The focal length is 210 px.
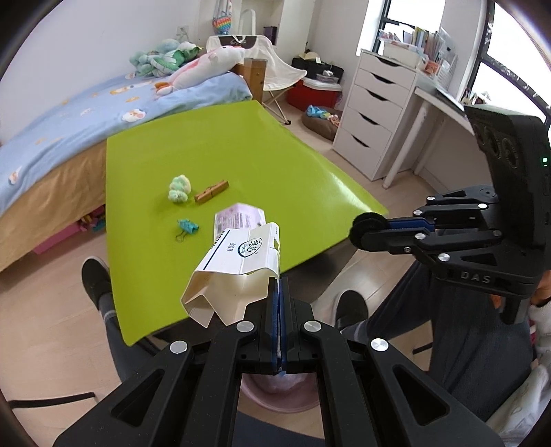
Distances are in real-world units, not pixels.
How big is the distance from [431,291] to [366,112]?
3.280ft

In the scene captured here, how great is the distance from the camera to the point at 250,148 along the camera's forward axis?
0.426 m

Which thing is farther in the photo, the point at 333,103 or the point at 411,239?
the point at 333,103

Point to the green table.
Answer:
[224,147]

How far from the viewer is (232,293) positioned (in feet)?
0.428

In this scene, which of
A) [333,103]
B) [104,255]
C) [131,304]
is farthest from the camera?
[333,103]

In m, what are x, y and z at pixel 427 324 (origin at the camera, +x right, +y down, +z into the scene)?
(0.595, 0.366, 0.629)

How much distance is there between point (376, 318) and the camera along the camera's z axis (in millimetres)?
400

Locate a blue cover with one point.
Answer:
[69, 113]

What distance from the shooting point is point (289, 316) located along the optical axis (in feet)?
0.283

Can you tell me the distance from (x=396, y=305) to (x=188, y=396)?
39.9cm

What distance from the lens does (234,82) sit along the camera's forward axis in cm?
58.7

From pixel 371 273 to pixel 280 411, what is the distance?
0.593m

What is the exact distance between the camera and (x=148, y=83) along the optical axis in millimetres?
787

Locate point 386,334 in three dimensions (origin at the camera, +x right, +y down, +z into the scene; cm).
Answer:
(23.4, 22.0, 37.6)

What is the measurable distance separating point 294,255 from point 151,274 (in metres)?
0.188

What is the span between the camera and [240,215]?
0.916 ft

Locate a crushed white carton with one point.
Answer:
(238,275)

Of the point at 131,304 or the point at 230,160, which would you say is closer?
the point at 131,304

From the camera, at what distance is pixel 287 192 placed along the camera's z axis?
35.2cm
